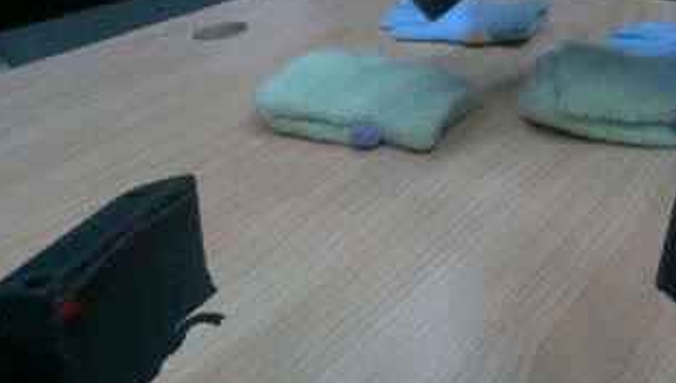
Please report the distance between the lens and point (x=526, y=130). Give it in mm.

235 mm

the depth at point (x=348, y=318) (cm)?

16.1 cm

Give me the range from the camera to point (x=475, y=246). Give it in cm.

17.8 cm

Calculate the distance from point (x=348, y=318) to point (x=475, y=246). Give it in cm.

5.6 cm

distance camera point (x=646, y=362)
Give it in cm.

13.0 cm

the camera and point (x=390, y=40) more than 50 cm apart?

nope

